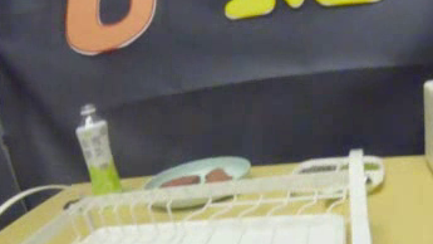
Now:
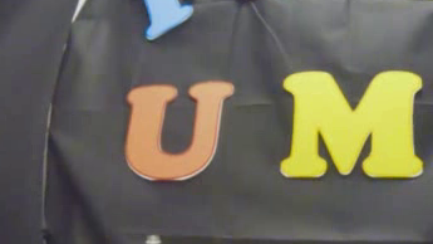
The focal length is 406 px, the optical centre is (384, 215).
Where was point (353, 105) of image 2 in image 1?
out of view
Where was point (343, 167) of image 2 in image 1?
[293, 0]
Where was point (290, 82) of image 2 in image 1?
out of view
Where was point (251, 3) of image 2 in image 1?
out of view
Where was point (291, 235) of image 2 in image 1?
[243, 80]
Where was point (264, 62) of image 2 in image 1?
out of view
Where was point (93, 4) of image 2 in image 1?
out of view
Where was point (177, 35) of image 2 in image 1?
out of view
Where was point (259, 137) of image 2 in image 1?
out of view
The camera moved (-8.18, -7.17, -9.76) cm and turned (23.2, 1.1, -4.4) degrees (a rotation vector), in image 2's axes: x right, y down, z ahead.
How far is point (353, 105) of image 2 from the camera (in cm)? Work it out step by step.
In image 1: out of view, so can't triangulate
Depth by eye ≈ 96.9 cm
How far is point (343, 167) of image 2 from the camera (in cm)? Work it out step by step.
In image 1: (293, 0)
Lens distortion: too large to triangulate
Depth by eye ≈ 96.4 cm
